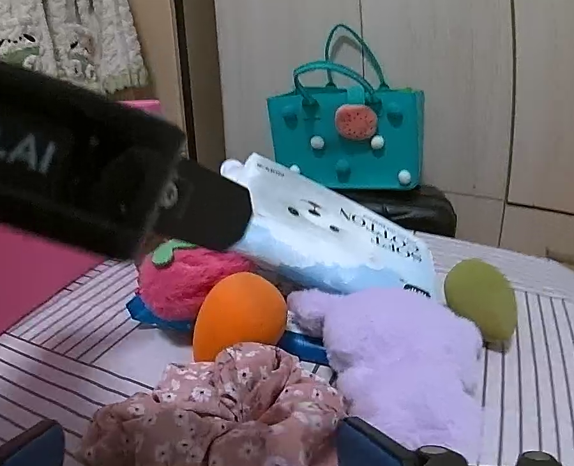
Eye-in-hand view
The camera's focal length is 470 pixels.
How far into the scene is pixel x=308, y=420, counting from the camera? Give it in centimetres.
13.8 centimetres
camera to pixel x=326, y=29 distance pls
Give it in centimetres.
104.8 centimetres
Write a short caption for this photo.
Colorful soft items and small objects sit on a striped surface with a teal bag behind them.
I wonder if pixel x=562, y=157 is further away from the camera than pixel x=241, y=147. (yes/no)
No
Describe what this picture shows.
A dark gripper reaches over a striped surface holding a fuzzy purple item, an orange egg-shaped object, floral fabric and a printed packet, with a teal handbag in the background.
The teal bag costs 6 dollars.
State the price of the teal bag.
The teal bag costs 6 dollars.
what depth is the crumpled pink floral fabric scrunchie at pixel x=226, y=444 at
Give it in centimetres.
12.7 centimetres
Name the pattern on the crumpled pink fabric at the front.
Small white flowers
